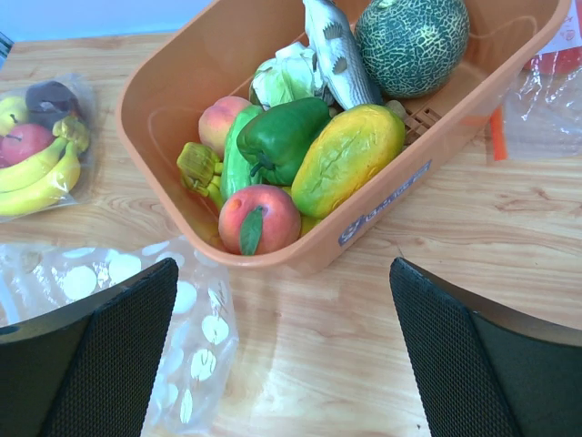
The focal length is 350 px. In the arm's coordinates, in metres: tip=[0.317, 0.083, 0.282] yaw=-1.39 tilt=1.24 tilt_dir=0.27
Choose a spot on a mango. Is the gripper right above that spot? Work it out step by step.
Mango: pixel (360, 141)
Spot straight below the gripper: (347, 319)
Error right in the image ≈ 0.035 m
Error up in the image ≈ 0.114 m
Image right, in the arm's axes = (cos(yaw), sin(yaw)) = (cos(-1.39), sin(-1.39)) = (0.180, -0.984)
Image up, in the arm's axes = (-sin(yaw), cos(yaw)) = (0.984, 0.180)
Move = error right * image right + error up * image up = 0.035 * (0.180, -0.984) + 0.114 * (0.984, 0.180) = (0.118, -0.014) m
Goal = tip + move = (0.317, 0.083) + (0.118, -0.014) = (0.435, 0.069) m
Distance to move = sqrt(0.118^2 + (-0.014)^2) = 0.119 m
Lined up (within 0.02 m)? 0.119 >= 0.02, so no
